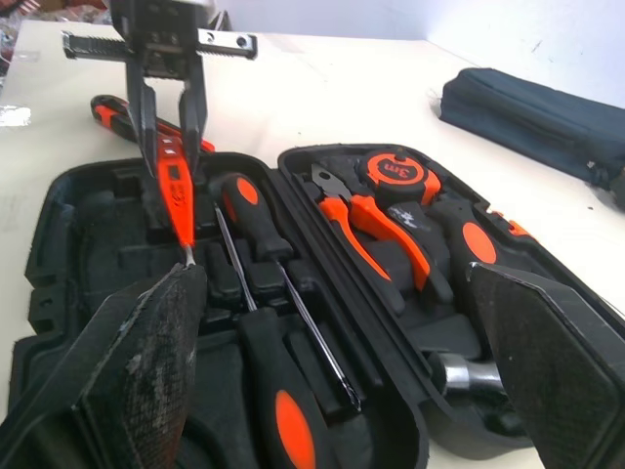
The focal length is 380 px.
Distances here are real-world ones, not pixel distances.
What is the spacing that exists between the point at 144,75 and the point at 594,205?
0.448m

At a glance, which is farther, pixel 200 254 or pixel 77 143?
pixel 77 143

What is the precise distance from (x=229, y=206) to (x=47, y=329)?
0.125m

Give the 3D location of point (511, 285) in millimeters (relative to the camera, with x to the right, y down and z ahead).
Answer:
(42, 11, 81)

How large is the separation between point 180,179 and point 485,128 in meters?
0.416

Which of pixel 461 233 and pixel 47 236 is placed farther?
pixel 461 233

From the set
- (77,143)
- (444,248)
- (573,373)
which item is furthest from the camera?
(77,143)

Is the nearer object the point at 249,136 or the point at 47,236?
the point at 47,236

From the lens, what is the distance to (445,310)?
0.224 m

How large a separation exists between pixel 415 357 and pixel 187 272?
0.125m

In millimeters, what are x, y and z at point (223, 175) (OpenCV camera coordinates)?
(-67, -45, 285)

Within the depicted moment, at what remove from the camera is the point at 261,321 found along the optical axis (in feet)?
0.604

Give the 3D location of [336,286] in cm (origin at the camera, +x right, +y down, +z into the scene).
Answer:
(1.2, 2.7, 20.3)

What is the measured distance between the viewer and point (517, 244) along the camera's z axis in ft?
0.865

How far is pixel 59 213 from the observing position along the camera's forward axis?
220mm

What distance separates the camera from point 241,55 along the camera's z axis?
0.776ft

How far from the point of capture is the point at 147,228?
0.234 metres

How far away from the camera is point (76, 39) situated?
226 millimetres

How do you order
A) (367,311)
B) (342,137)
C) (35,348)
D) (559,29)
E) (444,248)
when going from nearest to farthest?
1. (35,348)
2. (367,311)
3. (444,248)
4. (342,137)
5. (559,29)

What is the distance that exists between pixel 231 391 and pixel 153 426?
10.2 cm

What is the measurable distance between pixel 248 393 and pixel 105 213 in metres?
0.161

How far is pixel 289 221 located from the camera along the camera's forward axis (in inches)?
9.69

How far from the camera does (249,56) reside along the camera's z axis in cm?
23.8
